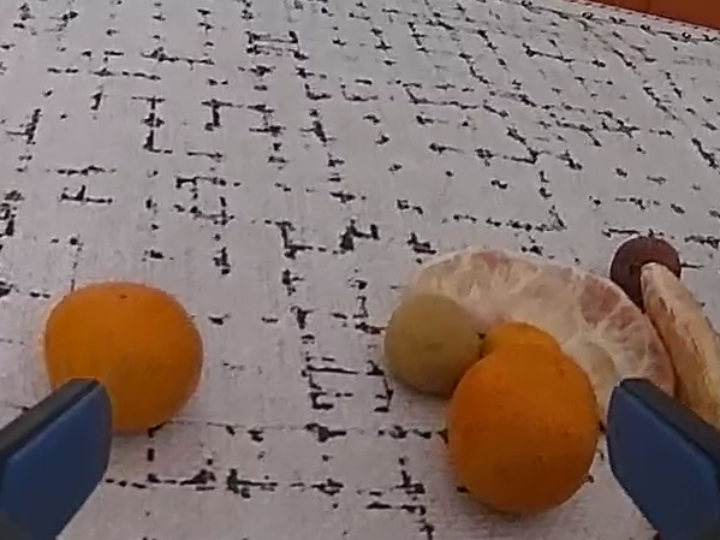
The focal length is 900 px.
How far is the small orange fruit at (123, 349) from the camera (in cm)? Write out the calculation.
True span ≈ 3.8 cm
Edge pixels: (57, 303), (190, 395)
Span in the image = √((190 − 57)² + (395 − 303)²) = 162 px
Distance = focal length × true span ÷ span in the image = 900 × 3.8 ÷ 162 = 21.1 cm
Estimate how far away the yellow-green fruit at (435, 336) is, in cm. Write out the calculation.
True span ≈ 2.6 cm
Edge pixels: (410, 386), (453, 301)
Span in the image = √((453 − 410)² + (386 − 301)²) = 95 px
Distance = focal length × true span ÷ span in the image = 900 × 2.6 ÷ 95 = 24.6 cm
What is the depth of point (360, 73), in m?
0.41
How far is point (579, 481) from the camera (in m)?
0.21
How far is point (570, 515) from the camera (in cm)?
21.7
